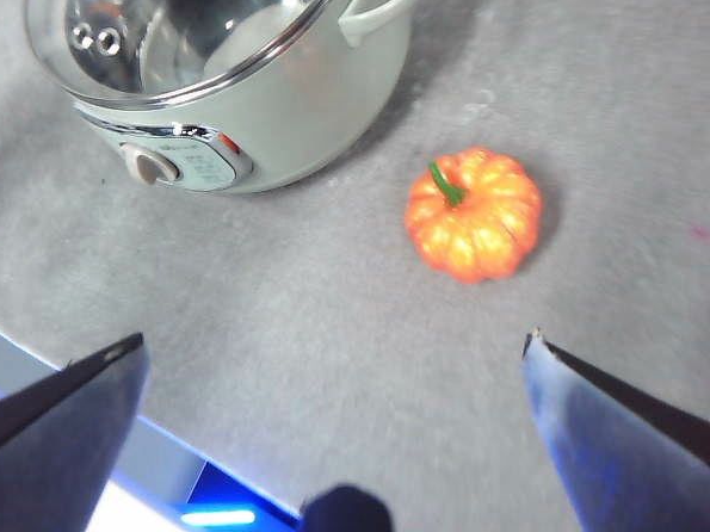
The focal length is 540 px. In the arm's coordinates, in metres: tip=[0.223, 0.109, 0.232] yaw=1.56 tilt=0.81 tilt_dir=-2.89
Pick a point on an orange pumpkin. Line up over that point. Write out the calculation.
Orange pumpkin: at (473, 215)
Spot straight below the gripper: (429, 425)
Offset right in the image ≈ 0.038 m
Offset up in the image ≈ 0.111 m
Image right, in the arm's axes = (cos(yaw), sin(yaw)) = (cos(1.56), sin(1.56)) = (0.011, 1.000)
Image up, in the arm's axes = (-sin(yaw), cos(yaw)) = (-1.000, 0.011)
Move = offset right × image right + offset up × image up = 0.038 × (0.011, 1.000) + 0.111 × (-1.000, 0.011) = (-0.111, 0.039) m
New position = tip + move = (0.223, 0.109) + (-0.111, 0.039) = (0.112, 0.148) m
Length of the move = √((-0.111)² + 0.039²) = 0.118 m
Lined up already (within 0.02 m)? 0.118 ≥ 0.02, so no
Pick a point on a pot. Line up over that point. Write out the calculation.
Pot: at (228, 75)
Spot straight below the gripper: (429, 425)
Offset right in the image ≈ -0.082 m
Offset up in the image ≈ 0.168 m
Image right, in the arm's axes = (cos(yaw), sin(yaw)) = (cos(1.56), sin(1.56)) = (0.011, 1.000)
Image up, in the arm's axes = (-sin(yaw), cos(yaw)) = (-1.000, 0.011)
Move = offset right × image right + offset up × image up = -0.082 × (0.011, 1.000) + 0.168 × (-1.000, 0.011) = (-0.169, -0.080) m
New position = tip + move = (0.223, 0.109) + (-0.169, -0.080) = (0.054, 0.029) m
Length of the move = √((-0.169)² + (-0.080)²) = 0.187 m
Lined up already (within 0.02 m)? 0.187 ≥ 0.02, so no
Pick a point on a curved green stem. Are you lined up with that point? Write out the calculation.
Curved green stem: at (454, 195)
Spot straight below the gripper: (429, 425)
Offset right in the image ≈ 0.029 m
Offset up in the image ≈ 0.122 m
Image right, in the arm's axes = (cos(yaw), sin(yaw)) = (cos(1.56), sin(1.56)) = (0.011, 1.000)
Image up, in the arm's axes = (-sin(yaw), cos(yaw)) = (-1.000, 0.011)
Move = offset right × image right + offset up × image up = 0.029 × (0.011, 1.000) + 0.122 × (-1.000, 0.011) = (-0.122, 0.030) m
New position = tip + move = (0.223, 0.109) + (-0.122, 0.030) = (0.101, 0.139) m
Length of the move = √((-0.122)² + 0.030²) = 0.126 m
Lined up (within 0.02 m)? 0.126 ≥ 0.02, so no
